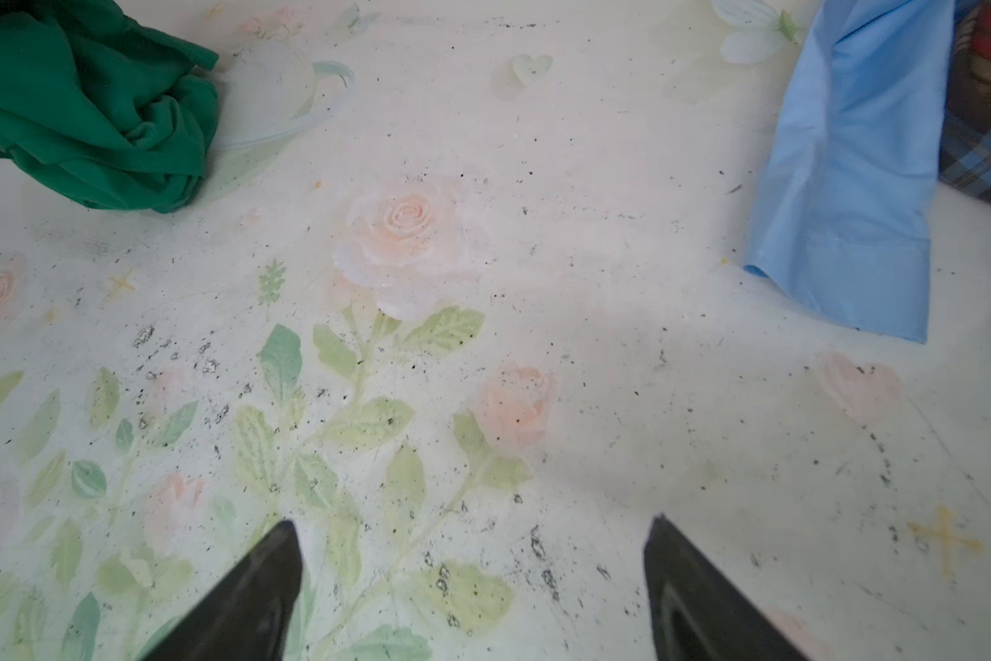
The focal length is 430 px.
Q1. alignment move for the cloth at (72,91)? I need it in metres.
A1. 0.268 m left, then 0.069 m up

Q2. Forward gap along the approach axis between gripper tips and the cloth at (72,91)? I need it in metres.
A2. 0.263 m

